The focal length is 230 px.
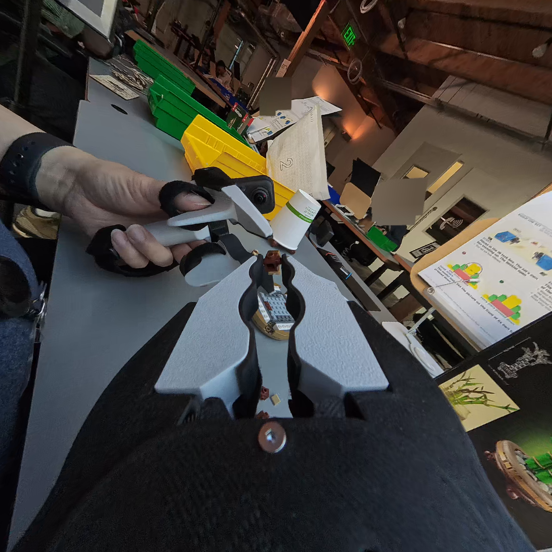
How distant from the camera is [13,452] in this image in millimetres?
122

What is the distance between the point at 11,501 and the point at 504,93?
236.62 inches

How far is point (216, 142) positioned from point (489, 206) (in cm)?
479.3

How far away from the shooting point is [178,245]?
216mm

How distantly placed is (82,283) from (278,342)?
0.702 ft

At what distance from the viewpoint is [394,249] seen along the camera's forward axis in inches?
88.78

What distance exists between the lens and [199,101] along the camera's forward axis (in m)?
1.610

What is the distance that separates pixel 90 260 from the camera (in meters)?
0.222

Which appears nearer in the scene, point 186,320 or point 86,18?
point 186,320

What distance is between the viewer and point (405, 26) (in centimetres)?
408.1

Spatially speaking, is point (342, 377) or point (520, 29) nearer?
point (342, 377)

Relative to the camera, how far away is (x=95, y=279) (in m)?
0.212

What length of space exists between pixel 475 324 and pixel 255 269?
52.9cm

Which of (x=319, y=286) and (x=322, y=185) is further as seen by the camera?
(x=322, y=185)

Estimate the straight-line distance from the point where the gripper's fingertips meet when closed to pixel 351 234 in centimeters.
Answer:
210.7

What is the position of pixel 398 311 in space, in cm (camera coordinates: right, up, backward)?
(142.8, -41.8, -270.3)

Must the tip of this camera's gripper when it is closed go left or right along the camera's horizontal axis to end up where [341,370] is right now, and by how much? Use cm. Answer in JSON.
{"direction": "right", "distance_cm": 2.1}

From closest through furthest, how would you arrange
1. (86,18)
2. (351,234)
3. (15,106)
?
(86,18)
(15,106)
(351,234)

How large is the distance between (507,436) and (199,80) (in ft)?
7.521

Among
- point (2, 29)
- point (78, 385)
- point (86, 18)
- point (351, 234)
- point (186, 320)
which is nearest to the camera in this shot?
point (186, 320)

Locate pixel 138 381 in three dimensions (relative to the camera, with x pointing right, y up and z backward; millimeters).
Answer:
(-39, -30, -65)

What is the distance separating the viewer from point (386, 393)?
0.063 metres

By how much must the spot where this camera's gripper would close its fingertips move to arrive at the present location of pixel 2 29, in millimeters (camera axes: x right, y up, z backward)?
(-714, 632, -453)

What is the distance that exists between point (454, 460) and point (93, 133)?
57.6cm

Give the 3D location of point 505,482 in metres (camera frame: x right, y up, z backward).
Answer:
(0.296, -0.266, -0.299)

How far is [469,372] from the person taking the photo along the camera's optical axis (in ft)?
1.171

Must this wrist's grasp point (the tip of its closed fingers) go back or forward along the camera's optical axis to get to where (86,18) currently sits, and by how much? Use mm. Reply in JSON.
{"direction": "forward", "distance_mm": 286}
